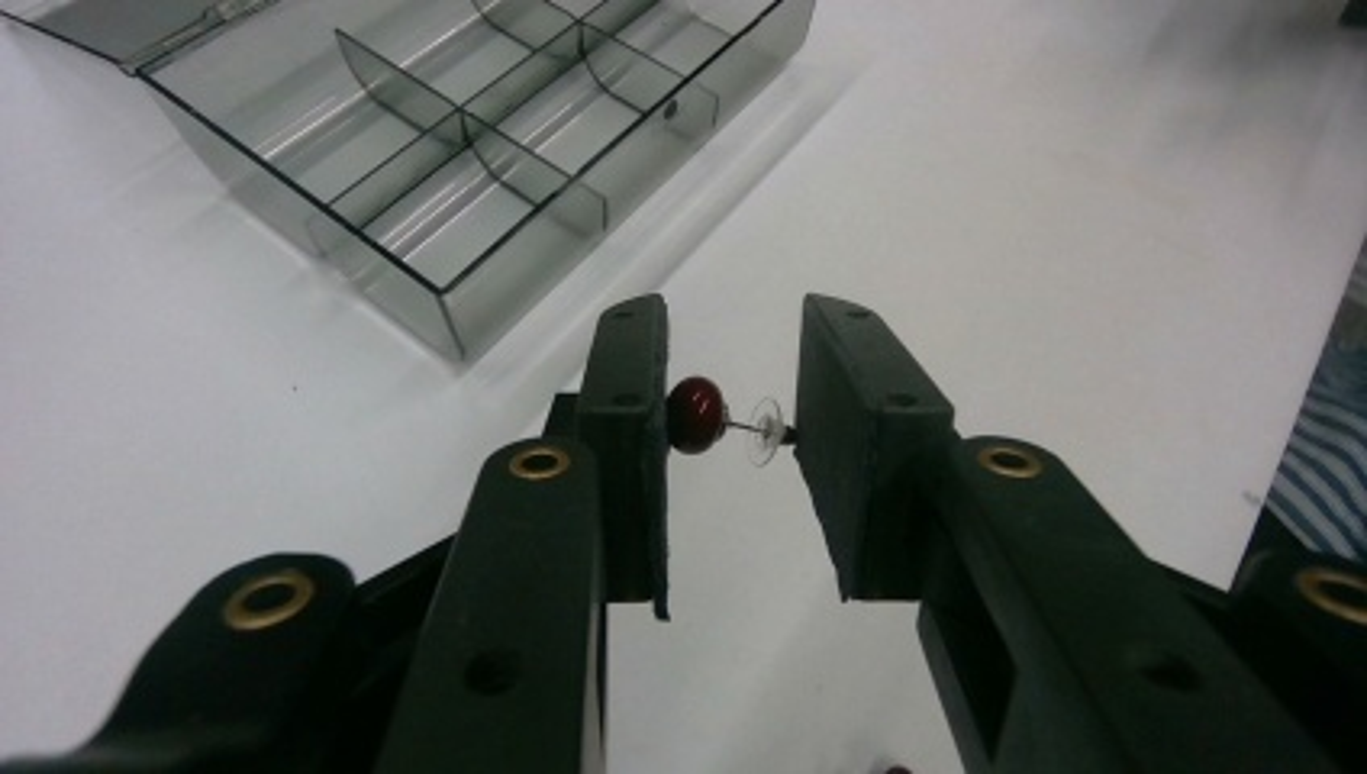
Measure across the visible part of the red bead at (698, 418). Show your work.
True span ≈ 1.1 cm
Edge pixels: (698, 378), (698, 453)
Span in pixels = 453 - 378 = 75 px
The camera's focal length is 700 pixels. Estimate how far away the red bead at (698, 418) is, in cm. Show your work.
Depth = focal length · true span / span in pixels = 700 · 1.1 / 75 = 10.3 cm
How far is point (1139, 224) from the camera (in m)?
0.255
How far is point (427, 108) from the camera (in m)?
0.238
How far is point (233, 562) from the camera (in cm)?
18.1
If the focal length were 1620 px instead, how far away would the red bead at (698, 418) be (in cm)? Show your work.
Depth = focal length · true span / span in pixels = 1620 · 1.1 / 75 = 23.8 cm
